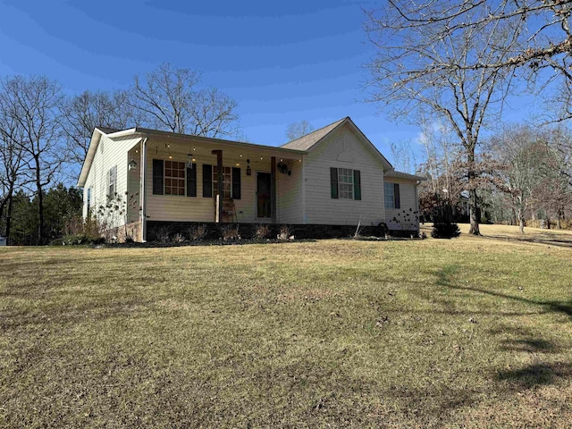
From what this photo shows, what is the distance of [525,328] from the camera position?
5.08 meters

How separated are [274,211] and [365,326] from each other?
11.0 metres

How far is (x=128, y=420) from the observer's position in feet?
9.71

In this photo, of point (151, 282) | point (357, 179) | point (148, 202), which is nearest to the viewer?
point (151, 282)

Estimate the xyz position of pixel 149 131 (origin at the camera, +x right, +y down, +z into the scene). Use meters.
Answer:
(-3.99, -2.42, 11.72)

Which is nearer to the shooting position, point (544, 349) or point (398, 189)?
point (544, 349)

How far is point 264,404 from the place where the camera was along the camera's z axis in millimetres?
3246

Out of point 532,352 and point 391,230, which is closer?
point 532,352

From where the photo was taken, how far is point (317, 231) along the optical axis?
564 inches

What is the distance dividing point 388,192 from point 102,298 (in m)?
16.1

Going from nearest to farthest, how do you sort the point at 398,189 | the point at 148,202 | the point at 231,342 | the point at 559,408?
the point at 559,408
the point at 231,342
the point at 148,202
the point at 398,189

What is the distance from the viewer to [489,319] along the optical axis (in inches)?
208

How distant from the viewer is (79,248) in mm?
10430

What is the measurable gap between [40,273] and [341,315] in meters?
5.06

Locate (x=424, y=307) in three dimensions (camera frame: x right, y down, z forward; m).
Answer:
(1.93, 1.29, 5.60)

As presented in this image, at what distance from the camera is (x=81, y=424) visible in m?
2.89

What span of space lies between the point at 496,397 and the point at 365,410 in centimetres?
127

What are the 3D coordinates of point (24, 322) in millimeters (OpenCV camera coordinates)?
(-2974, 1225, 4551)

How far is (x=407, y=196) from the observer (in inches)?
800

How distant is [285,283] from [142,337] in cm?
263

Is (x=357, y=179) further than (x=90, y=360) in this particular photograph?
Yes

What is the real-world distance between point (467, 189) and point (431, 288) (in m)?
17.3

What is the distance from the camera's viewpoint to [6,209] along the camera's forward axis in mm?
31203
